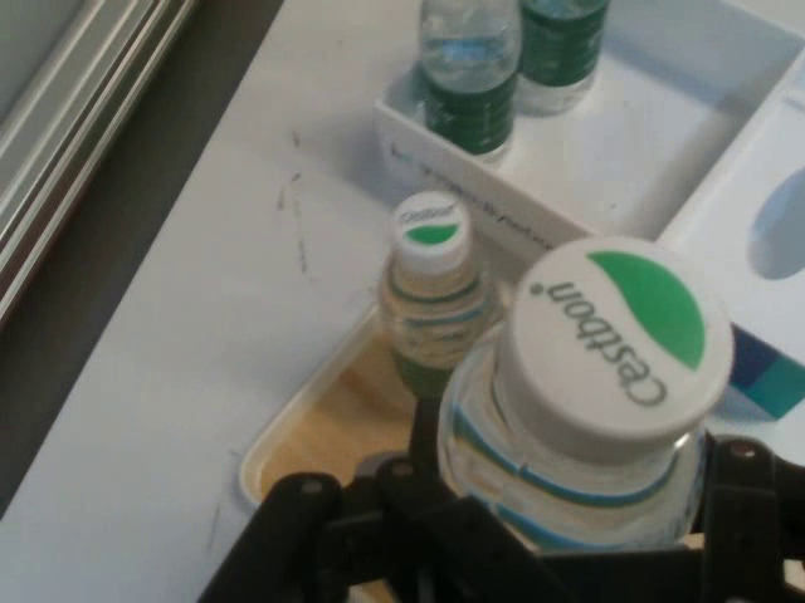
**Question:** The cap at (x=432, y=226) — how wide is it in reality?
a. 8 mm
b. 4 mm
c. 16 mm
d. 32 mm
**Answer:** d

**Question:** For the bottle at (x=468, y=37) and the cap at (x=432, y=226), whose distance to the camera is larger?
a. the cap
b. the bottle
**Answer:** b

